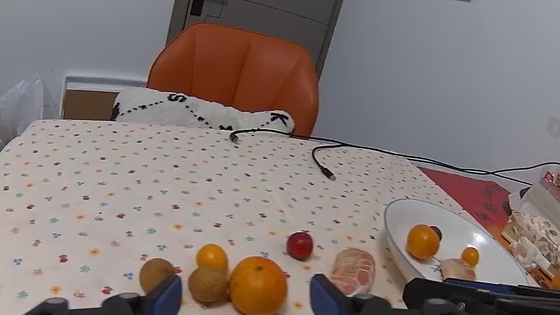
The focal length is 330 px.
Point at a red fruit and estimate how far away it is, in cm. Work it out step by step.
Location: (299, 245)
Opposite edges: (299, 231), (299, 261)
Size in pixels = 261 - 231 = 30 px
Actual size ≈ 2.7 cm
Distance from the camera = focal length * actual size / size in pixels = 330 * 2.7 / 30 = 29.7 cm
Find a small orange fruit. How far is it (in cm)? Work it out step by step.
Location: (211, 257)
Opposite edges: (196, 253), (228, 261)
Size in pixels = sqrt((228 - 196)^2 + (261 - 253)^2) = 33 px
Actual size ≈ 2.5 cm
Distance from the camera = focal length * actual size / size in pixels = 330 * 2.5 / 33 = 25.0 cm
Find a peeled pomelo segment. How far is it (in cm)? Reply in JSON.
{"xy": [354, 275], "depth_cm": 26.7}
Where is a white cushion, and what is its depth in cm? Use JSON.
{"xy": [201, 110], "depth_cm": 83.9}
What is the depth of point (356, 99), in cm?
153.7
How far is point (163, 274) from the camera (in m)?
0.214
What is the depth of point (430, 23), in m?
1.066
